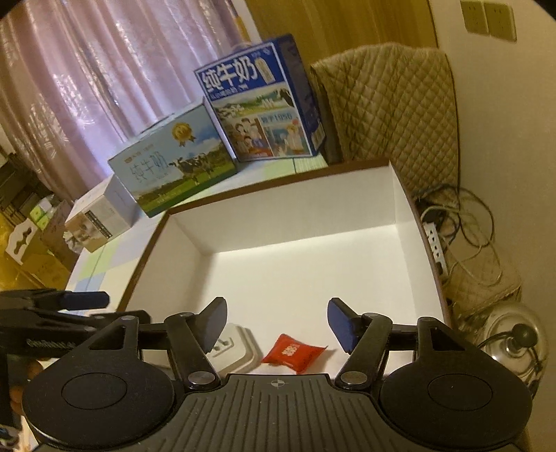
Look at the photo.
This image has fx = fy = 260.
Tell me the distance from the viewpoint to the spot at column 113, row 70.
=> 1.024 metres
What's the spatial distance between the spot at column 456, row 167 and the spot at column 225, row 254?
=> 0.762 metres
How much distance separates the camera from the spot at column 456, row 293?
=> 0.543 metres
